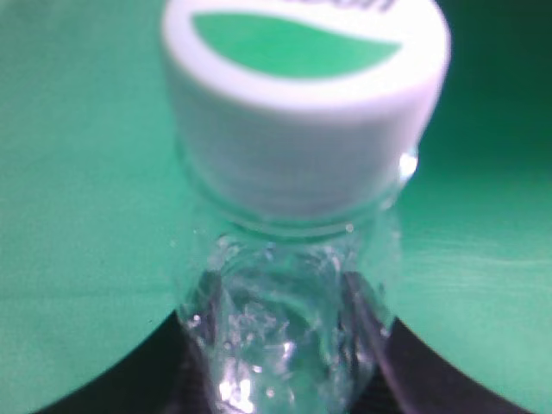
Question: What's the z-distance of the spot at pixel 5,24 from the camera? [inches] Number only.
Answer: 15.5

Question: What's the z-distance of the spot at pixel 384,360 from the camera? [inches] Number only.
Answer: 3.0

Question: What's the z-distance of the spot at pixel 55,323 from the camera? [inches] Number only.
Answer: 8.8

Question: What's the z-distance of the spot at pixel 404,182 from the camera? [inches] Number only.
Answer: 10.6

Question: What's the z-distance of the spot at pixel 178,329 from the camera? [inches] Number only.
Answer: 3.3

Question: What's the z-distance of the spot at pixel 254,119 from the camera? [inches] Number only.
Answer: 13.0

